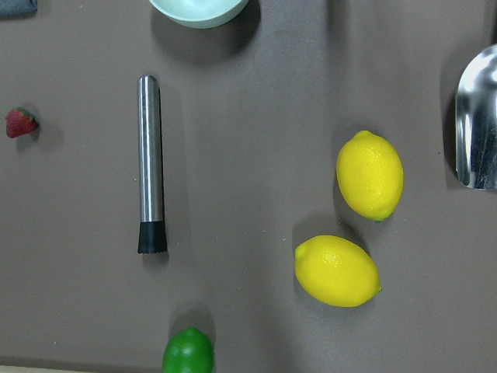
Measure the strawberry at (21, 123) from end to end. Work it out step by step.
Physical span ≈ 3.2 cm
Edge pixels: (17, 107), (24, 134)
Span in pixels = √((24 - 17)² + (134 - 107)²) = 28 px
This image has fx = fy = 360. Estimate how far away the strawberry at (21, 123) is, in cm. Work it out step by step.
Depth = focal length · physical span / span in pixels = 360 · 3.2 / 28 = 41.1 cm
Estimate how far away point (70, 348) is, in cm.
42.4
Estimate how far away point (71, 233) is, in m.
0.434
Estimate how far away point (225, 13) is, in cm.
37.9
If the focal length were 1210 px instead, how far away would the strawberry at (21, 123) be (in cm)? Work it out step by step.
Depth = focal length · physical span / span in pixels = 1210 · 3.2 / 28 = 138.3 cm
